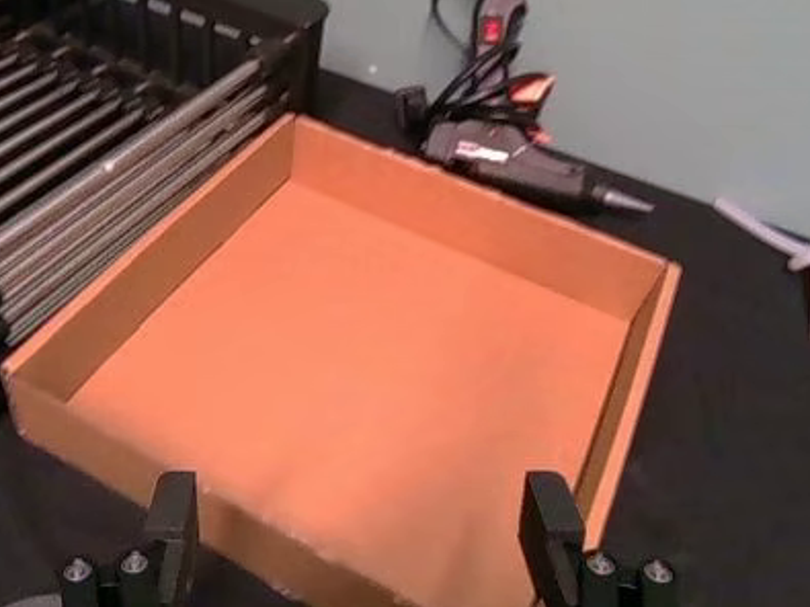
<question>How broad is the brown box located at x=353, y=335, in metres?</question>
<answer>Maybe 0.202 m.</answer>
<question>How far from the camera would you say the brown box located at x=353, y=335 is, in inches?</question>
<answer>I'd say 14.2 in.</answer>
